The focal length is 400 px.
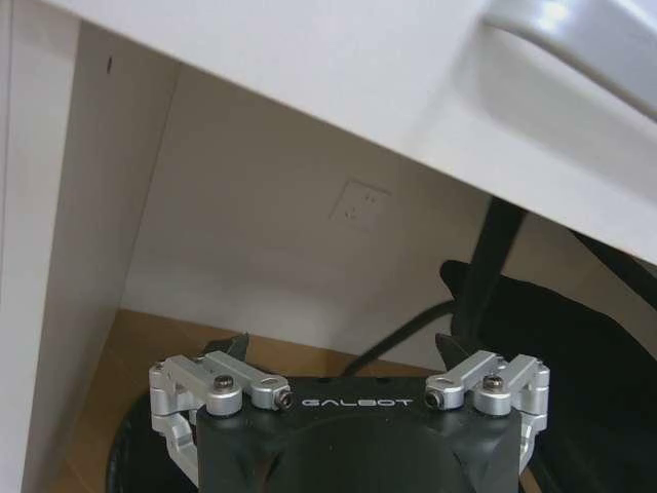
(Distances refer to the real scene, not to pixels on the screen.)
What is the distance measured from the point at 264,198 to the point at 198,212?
0.391ft

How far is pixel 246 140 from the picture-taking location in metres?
0.65

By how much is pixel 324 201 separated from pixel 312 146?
0.11 meters

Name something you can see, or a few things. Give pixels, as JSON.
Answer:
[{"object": "silver handle", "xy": [575, 35]}]

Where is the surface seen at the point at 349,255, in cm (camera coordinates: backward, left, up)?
(-82.1, -5.2, -1.1)

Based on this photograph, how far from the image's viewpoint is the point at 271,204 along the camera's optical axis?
0.72 metres

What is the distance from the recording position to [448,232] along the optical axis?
82.2 centimetres

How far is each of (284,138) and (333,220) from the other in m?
0.19

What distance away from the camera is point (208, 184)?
681 millimetres

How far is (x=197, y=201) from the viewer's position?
0.70 m

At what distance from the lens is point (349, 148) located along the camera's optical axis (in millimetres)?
690

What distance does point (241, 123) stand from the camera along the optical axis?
0.63 meters

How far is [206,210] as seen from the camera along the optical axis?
2.331ft

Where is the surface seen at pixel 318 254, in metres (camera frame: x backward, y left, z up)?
(-0.808, 0.011, -0.009)

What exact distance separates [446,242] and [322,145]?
13.46 inches
